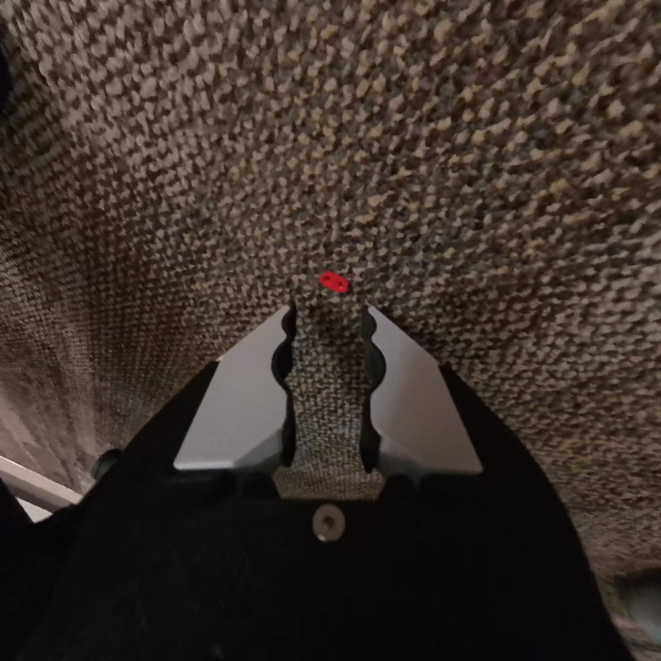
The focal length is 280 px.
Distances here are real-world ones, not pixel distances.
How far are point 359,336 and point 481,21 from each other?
5.42 inches

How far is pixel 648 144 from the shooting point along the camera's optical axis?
3.51 inches

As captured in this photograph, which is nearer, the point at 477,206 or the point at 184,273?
the point at 477,206

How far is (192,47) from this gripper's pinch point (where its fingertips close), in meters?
0.118

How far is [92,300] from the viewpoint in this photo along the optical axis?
9.54 inches

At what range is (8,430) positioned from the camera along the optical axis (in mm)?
813

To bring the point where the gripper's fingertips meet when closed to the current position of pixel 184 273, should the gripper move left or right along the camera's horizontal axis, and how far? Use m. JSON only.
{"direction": "left", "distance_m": 0.099}

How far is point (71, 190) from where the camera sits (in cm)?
17.1

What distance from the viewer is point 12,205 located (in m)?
0.196

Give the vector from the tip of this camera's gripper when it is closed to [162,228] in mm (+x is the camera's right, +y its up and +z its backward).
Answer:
(-102, 47, -15)

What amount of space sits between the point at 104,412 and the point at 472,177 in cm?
56.0

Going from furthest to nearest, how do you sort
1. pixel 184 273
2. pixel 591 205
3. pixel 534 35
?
1. pixel 184 273
2. pixel 591 205
3. pixel 534 35

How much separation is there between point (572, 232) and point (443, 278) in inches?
1.98

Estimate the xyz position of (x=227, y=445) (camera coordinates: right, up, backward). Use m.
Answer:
(-0.025, -0.028, -0.067)

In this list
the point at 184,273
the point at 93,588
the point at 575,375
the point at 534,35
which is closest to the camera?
the point at 93,588

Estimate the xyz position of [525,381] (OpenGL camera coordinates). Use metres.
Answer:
(0.114, -0.030, -0.162)

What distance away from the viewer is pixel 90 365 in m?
0.336

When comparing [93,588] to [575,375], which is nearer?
[93,588]

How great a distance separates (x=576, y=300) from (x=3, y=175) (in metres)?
0.340

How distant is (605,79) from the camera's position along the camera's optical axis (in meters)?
0.083

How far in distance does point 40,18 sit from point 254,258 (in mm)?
125

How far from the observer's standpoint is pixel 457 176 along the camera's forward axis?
0.109m

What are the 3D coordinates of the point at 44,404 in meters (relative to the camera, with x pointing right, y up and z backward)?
(-0.528, -0.136, -0.512)

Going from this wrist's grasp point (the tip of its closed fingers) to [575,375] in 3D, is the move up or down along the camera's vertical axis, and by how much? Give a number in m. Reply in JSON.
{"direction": "down", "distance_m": 0.039}

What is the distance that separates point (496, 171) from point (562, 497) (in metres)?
0.259

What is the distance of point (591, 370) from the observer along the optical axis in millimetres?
145
